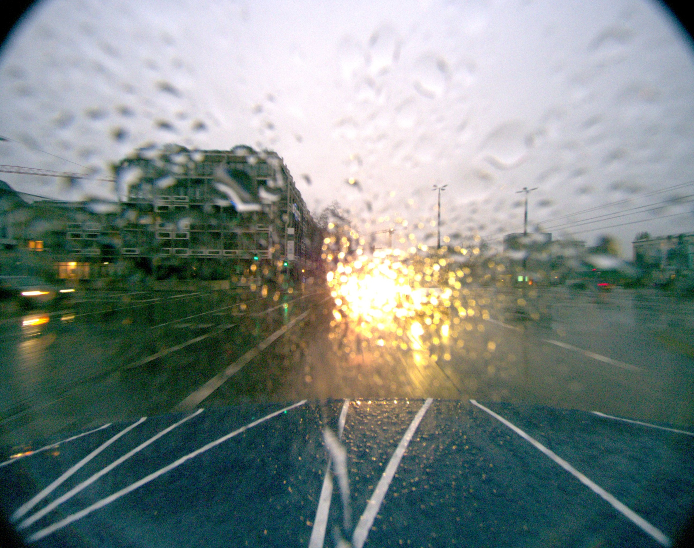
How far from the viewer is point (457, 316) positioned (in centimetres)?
953

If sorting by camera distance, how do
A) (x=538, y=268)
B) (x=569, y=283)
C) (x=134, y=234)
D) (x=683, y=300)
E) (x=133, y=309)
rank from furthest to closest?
(x=538, y=268), (x=569, y=283), (x=134, y=234), (x=133, y=309), (x=683, y=300)

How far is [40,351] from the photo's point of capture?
551cm

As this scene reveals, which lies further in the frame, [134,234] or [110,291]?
[134,234]

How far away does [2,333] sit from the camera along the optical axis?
271 inches

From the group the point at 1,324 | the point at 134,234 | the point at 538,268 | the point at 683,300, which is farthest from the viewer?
the point at 538,268

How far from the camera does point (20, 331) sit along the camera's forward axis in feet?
23.8

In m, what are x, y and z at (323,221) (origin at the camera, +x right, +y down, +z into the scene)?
(-4.66, -10.32, 45.72)

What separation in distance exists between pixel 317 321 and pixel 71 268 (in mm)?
54866

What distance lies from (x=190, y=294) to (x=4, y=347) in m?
12.9

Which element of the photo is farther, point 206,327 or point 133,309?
point 133,309

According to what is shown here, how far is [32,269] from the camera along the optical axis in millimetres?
30528

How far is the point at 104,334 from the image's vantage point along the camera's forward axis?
7064 mm

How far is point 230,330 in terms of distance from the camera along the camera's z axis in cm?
748

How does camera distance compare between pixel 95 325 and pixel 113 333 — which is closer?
pixel 113 333

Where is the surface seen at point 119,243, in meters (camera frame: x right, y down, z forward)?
(-38.36, -5.65, 40.83)

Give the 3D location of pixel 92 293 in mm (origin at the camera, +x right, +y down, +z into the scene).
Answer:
(-19950, 1316, 19030)

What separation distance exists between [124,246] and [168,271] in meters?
8.86

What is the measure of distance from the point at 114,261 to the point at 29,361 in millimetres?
48178

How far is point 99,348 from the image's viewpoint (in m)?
5.78

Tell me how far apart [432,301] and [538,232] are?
6983cm

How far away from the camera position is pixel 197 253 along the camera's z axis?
38.0 m

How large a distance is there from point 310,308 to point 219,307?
15.2 feet
